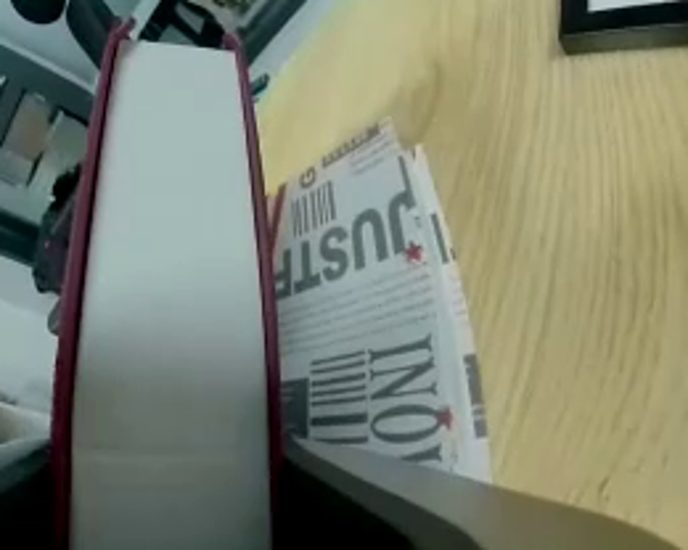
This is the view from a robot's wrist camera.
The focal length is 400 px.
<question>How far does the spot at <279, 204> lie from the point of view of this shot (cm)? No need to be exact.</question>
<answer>26</answer>
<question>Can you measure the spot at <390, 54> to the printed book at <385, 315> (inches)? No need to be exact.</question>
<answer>8</answer>
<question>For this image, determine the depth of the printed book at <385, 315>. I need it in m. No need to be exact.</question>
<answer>0.18</answer>
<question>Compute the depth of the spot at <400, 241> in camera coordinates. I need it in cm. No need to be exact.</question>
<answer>19</answer>
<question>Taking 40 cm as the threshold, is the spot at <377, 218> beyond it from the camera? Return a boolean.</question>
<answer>False</answer>
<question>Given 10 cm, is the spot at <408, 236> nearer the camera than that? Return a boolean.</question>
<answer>False</answer>
